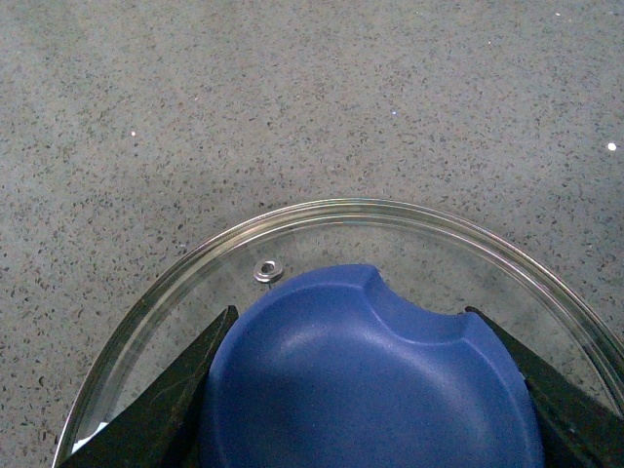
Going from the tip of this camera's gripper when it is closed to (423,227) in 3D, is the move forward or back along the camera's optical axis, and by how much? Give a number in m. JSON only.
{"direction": "forward", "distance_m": 0.046}

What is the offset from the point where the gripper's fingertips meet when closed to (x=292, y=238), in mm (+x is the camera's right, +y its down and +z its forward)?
(-16, -22, 56)

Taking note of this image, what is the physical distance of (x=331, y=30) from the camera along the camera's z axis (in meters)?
0.267

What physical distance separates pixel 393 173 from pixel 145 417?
0.512 feet

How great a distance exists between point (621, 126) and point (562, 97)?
0.033 metres

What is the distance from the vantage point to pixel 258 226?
0.150 meters

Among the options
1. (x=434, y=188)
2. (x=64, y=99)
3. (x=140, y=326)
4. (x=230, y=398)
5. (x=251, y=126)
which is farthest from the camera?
(x=64, y=99)

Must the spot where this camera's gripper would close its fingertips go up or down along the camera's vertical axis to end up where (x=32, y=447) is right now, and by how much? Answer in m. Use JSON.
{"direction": "down", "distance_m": 0.047}

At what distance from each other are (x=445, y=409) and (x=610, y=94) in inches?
9.30

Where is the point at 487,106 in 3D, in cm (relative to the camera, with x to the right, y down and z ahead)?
(9.8, -7.5, 21.6)

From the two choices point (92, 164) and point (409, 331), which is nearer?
point (409, 331)

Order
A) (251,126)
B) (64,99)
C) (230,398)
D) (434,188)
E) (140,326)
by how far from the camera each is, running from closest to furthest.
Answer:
(230,398) < (140,326) < (434,188) < (251,126) < (64,99)

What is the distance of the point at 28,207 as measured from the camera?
18.7 centimetres

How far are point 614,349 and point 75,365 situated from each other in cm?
18.1

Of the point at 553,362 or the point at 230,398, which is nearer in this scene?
the point at 230,398

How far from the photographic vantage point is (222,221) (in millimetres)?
177

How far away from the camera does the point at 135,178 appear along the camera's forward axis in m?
0.195

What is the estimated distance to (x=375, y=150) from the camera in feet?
0.652

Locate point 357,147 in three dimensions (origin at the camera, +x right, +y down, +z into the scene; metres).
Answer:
(0.024, -0.048, 0.201)

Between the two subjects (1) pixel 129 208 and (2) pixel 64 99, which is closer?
(1) pixel 129 208

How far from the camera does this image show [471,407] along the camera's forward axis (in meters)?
0.071

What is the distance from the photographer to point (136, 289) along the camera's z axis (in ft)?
0.524

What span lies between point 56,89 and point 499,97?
0.269 metres

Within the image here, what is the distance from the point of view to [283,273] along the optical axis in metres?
0.150

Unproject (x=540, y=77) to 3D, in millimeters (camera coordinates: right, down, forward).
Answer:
(137, -97, 230)

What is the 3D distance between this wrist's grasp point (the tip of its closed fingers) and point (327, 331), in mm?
22

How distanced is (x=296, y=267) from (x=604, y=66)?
23.1 cm
